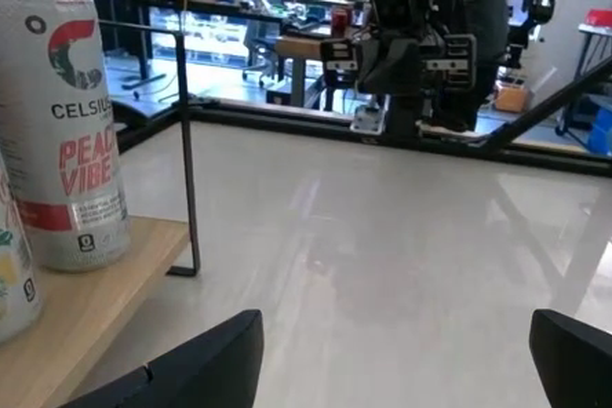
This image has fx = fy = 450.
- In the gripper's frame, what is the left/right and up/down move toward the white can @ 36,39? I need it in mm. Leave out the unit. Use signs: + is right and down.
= -159, -78
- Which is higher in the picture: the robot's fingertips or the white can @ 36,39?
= the white can @ 36,39
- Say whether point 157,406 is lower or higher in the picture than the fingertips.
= lower
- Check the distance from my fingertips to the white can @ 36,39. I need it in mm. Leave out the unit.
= 219
